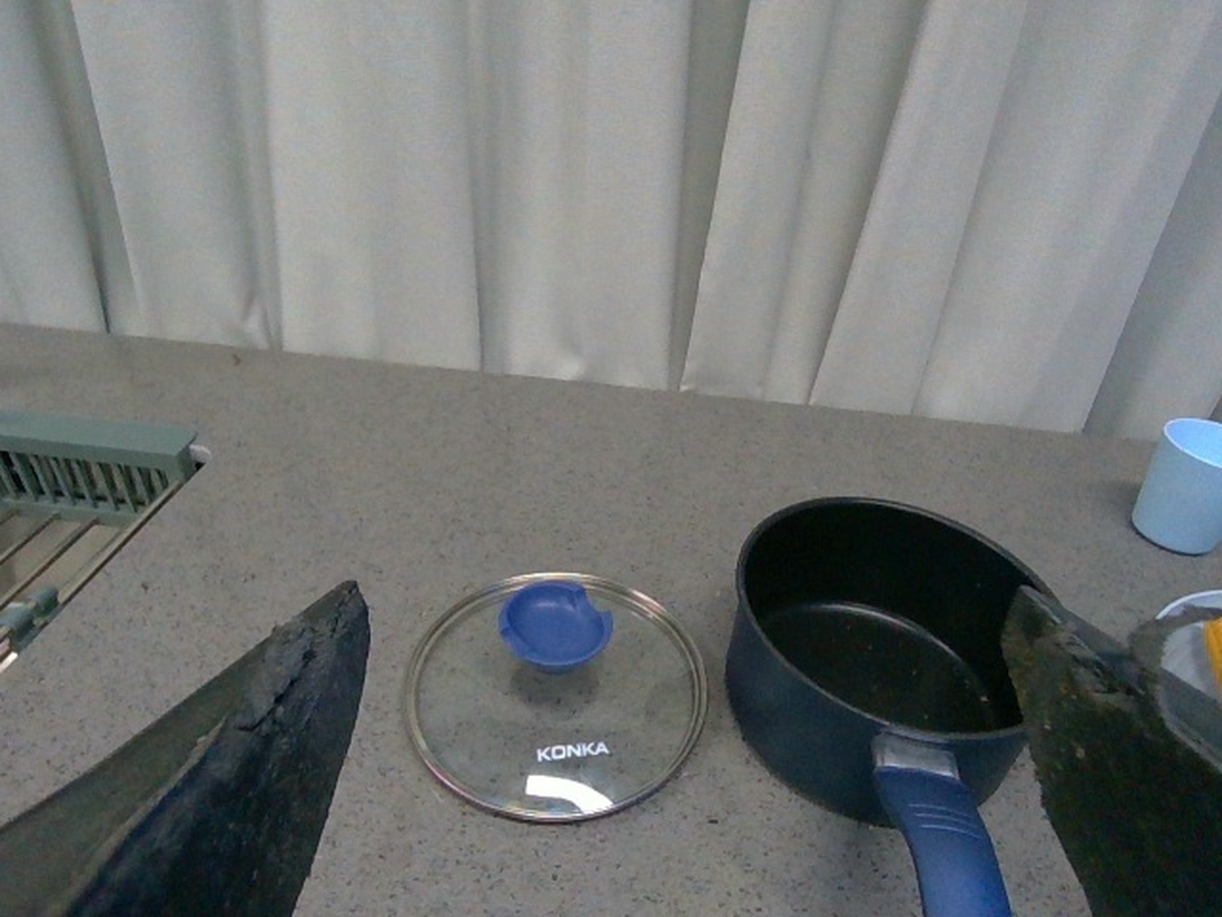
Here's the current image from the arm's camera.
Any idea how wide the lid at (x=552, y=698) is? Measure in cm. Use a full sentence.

To fit around the lid at (x=552, y=698), the fingers should spread 16.6 centimetres.

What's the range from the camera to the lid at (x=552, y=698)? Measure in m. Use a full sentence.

The lid at (x=552, y=698) sits 0.419 metres from the camera.

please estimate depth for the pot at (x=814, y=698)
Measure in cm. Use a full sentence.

From where the picture was taken, the pot at (x=814, y=698) is about 33.0 centimetres away.

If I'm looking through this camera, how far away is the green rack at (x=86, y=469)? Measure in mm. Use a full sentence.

Along the camera's viewing axis, the green rack at (x=86, y=469) is 616 millimetres out.

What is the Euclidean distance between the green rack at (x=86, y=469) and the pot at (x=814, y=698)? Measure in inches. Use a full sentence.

In the real scene, the green rack at (x=86, y=469) and the pot at (x=814, y=698) are separated by 23.5 inches, point to point.

